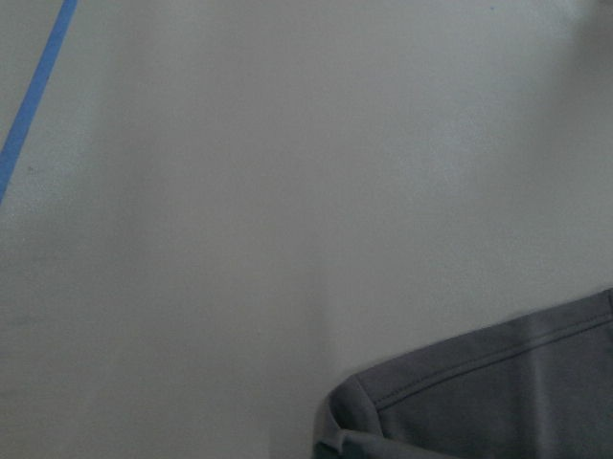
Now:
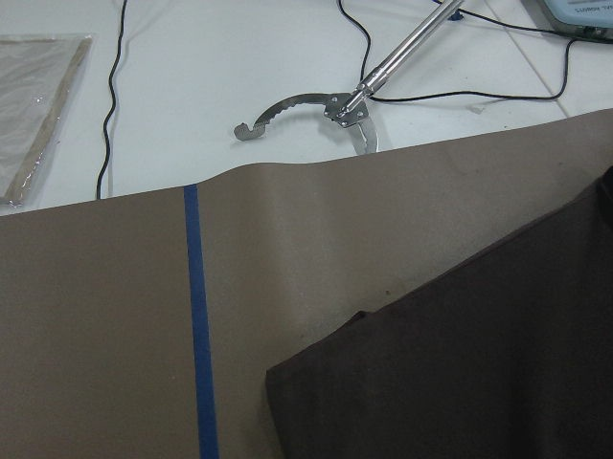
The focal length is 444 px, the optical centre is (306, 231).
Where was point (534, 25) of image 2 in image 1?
out of view
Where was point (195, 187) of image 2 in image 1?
out of view
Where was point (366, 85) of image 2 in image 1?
out of view
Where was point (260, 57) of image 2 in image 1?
out of view
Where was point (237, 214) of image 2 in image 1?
out of view
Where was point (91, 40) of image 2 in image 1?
out of view
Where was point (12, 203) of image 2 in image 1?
out of view
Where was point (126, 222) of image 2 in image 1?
out of view
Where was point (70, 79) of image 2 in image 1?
out of view
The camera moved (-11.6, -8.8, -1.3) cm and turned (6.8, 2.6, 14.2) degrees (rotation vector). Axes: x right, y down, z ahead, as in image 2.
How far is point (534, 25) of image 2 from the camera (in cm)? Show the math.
Same point in image 1: out of view, so can't triangulate
Depth by eye ≈ 59.1 cm
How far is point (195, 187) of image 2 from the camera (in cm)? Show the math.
Same point in image 1: out of view, so can't triangulate
Depth by eye ≈ 33.5 cm
